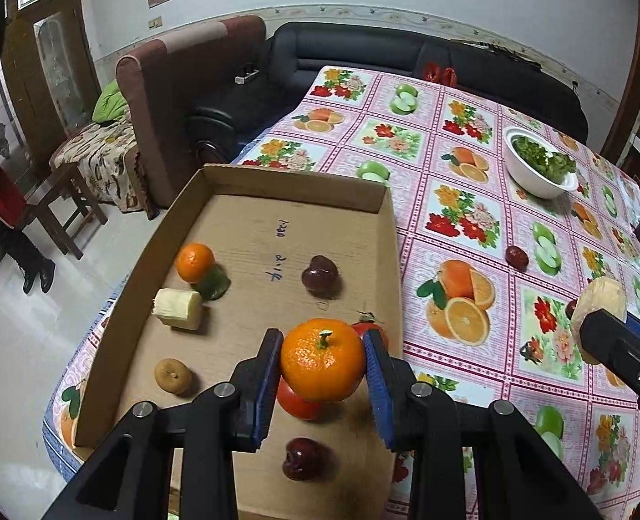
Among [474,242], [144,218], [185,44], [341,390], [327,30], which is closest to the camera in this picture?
[341,390]

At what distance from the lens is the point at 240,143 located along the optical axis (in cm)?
115.1

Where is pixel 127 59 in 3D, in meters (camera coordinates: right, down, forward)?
(-0.781, -0.815, 0.713)

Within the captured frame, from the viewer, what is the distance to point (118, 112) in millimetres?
1542

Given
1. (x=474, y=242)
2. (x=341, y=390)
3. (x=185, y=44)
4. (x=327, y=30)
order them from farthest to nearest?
(x=327, y=30), (x=185, y=44), (x=474, y=242), (x=341, y=390)

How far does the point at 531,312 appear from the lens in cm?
22.5

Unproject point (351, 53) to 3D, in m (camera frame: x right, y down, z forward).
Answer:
(0.162, -1.075, 1.173)

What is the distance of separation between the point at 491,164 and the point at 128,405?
55.3cm

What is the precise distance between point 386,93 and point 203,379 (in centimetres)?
52.0

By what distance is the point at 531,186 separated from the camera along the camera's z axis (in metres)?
0.318

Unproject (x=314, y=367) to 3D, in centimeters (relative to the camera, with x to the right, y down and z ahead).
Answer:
(-0.2, 4.0, 9.9)

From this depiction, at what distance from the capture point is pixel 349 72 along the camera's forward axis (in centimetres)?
46.4

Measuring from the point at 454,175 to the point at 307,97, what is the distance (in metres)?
0.302

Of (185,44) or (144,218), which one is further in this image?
(144,218)

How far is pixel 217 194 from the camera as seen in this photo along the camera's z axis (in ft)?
1.012

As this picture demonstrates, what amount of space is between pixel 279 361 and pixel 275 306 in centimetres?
11.9

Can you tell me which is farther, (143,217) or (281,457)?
(143,217)

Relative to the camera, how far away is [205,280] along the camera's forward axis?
21.8 cm

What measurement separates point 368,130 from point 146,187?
1.386 metres

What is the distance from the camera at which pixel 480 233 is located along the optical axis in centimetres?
28.8

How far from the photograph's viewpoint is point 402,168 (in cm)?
35.3

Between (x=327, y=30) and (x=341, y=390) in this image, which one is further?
(x=327, y=30)

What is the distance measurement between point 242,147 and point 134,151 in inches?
24.65
